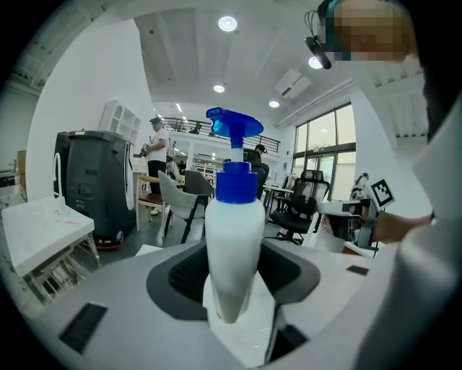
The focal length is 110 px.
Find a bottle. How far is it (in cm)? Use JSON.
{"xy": [234, 216], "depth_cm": 6.2}
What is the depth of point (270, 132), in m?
5.971
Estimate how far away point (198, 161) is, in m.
5.876
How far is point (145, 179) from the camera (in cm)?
94.1
